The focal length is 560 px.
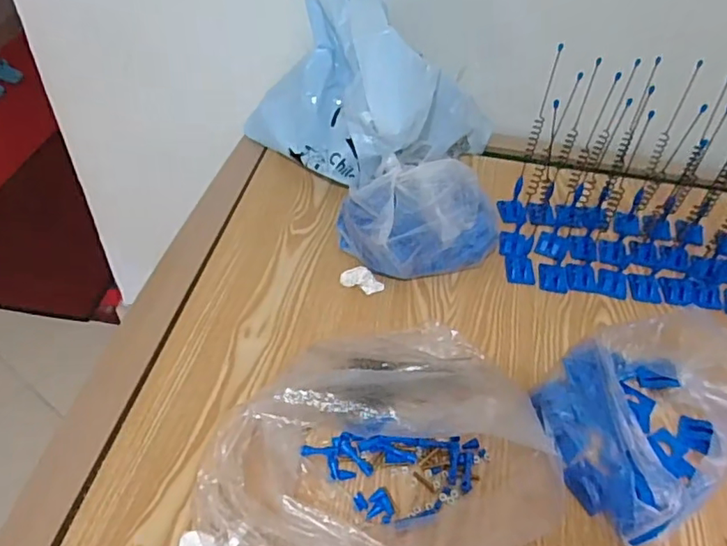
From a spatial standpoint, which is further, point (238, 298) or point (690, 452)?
point (238, 298)

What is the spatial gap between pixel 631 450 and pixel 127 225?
1.167m

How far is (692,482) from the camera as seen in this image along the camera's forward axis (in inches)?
20.28

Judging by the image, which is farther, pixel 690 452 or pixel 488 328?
pixel 488 328

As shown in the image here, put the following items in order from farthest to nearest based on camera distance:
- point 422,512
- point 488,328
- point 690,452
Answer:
point 488,328 > point 690,452 > point 422,512

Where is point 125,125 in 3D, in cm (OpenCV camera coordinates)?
(-51.6, -31.8, 121.6)

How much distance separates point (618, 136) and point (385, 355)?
1.463ft

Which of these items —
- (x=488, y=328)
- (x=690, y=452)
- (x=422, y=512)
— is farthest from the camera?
(x=488, y=328)

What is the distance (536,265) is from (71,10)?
96.9cm

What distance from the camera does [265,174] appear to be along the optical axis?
84.2 centimetres

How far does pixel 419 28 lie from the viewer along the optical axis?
111.0cm

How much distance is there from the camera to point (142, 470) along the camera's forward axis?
1.665 ft

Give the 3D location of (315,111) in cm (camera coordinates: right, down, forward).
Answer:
(-7.1, -23.8, 83.2)

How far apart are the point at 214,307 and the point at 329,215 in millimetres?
211

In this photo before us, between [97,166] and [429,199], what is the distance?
2.919 feet

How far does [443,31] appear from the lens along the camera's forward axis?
42.98 inches

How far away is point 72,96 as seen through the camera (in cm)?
115.2

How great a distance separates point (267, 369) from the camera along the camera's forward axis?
0.590 metres

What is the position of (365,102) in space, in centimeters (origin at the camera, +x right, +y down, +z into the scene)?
(0.2, -19.8, 65.2)

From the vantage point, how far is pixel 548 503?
45.5cm

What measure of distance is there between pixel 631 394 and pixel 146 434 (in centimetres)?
49.8

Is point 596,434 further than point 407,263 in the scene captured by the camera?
No

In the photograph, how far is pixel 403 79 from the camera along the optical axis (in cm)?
68.2
